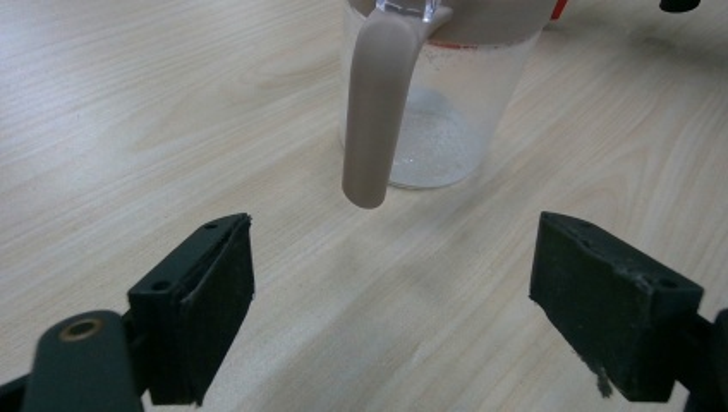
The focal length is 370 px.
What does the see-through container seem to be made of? Clear plastic or glass
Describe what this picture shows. Two black gripper fingers reach over a pale wood-grain surface toward a clear container with a greyish-beige handle, with bits of red and black objects at the top right edge.
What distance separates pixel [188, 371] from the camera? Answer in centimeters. 6.5 centimeters
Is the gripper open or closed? Open
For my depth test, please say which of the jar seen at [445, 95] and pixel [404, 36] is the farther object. the jar seen at [445, 95]
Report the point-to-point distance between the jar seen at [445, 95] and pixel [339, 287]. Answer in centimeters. 8.4 centimeters
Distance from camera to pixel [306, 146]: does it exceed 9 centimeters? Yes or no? yes
